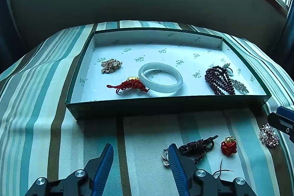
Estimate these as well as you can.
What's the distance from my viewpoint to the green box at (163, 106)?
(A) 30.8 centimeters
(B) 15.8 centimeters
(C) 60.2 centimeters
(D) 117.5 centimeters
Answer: B
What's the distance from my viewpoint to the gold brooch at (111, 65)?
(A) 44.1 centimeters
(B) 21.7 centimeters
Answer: B
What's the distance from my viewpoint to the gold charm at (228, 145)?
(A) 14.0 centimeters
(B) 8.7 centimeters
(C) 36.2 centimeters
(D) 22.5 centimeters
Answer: A
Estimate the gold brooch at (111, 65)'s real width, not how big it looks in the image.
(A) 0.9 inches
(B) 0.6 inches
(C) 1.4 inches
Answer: C
